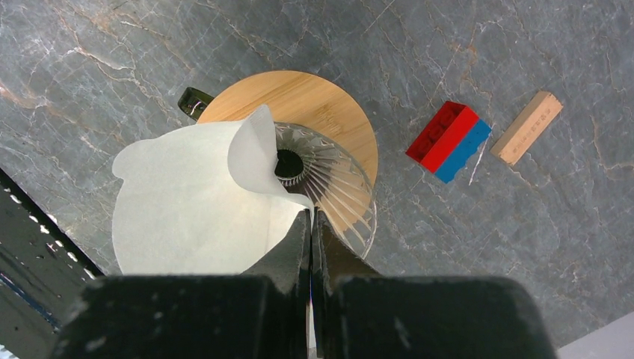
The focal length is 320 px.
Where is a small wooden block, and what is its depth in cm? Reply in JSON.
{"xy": [544, 106], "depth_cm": 31.2}
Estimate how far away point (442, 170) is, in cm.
29.8
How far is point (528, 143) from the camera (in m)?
0.324
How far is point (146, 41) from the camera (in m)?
0.246
